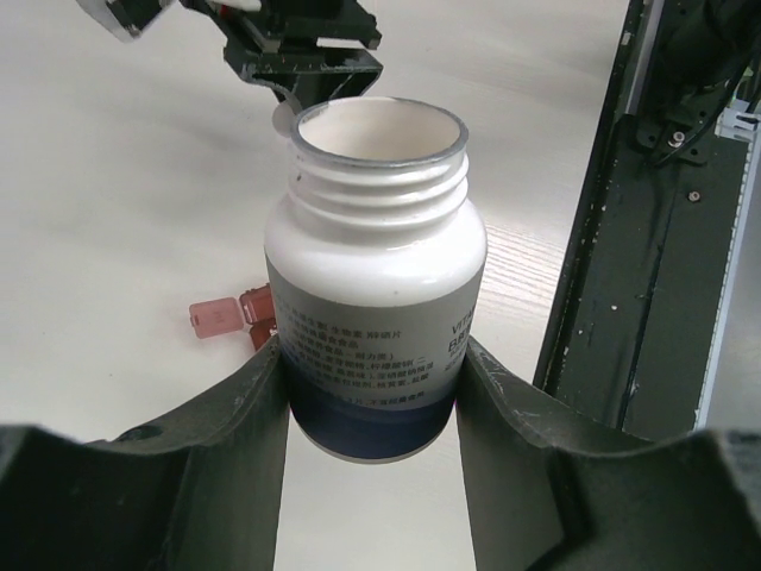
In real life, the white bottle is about 9.5 centimeters long.
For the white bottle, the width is 4.7 centimeters.
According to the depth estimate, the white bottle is 9.1 centimeters from the camera.
